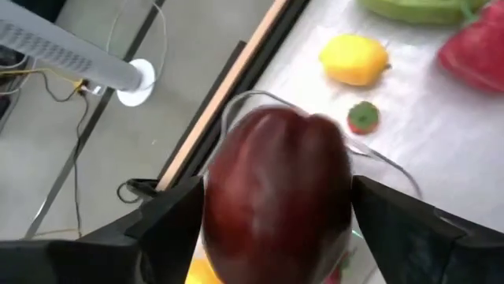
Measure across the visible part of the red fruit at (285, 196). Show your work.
Physical span ≈ 5.6 cm
Edge pixels: (205, 196), (349, 196)
Span in the image = 349 - 205 = 144 px
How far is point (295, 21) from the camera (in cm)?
33.4
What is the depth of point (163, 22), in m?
1.59
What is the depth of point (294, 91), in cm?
32.5
